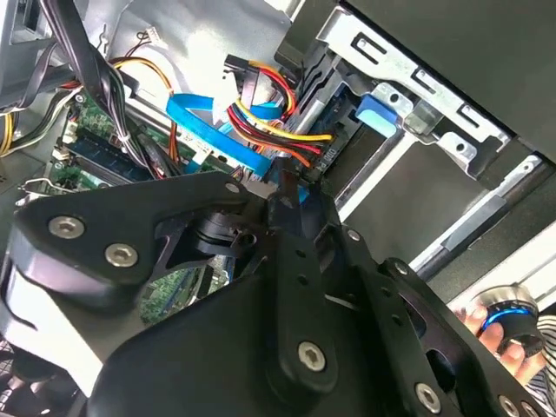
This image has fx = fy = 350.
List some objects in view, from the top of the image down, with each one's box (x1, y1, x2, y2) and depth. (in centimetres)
1. metal drive bracket: [317, 7, 510, 148], 11.3 cm
2. white cable connector: [145, 26, 169, 50], 26.4 cm
3. white cable connector: [213, 71, 240, 124], 15.4 cm
4. black cable bundle: [14, 91, 70, 148], 29.2 cm
5. white cable connector: [62, 121, 78, 144], 28.2 cm
6. white cable connector: [51, 148, 70, 161], 28.8 cm

